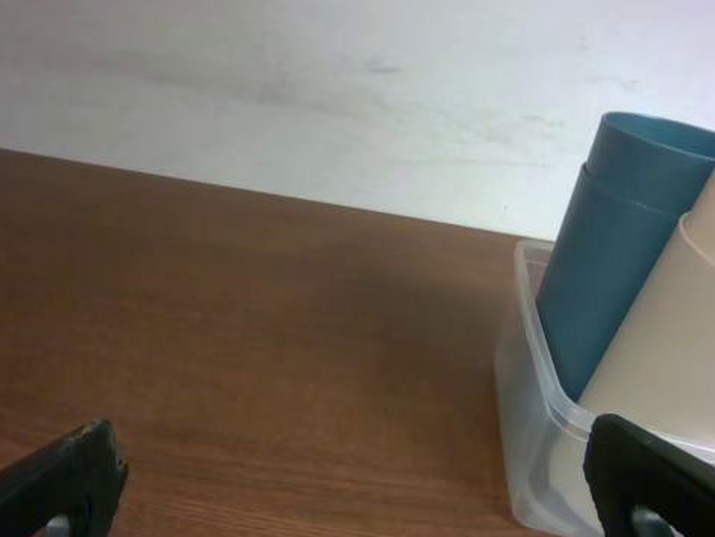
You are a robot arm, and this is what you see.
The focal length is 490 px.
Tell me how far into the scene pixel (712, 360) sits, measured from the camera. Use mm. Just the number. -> 198
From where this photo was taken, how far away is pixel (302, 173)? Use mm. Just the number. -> 627
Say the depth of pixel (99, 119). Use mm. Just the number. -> 618
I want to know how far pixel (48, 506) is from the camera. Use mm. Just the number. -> 74
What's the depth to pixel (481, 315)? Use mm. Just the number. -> 454
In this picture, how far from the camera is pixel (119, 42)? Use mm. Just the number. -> 572
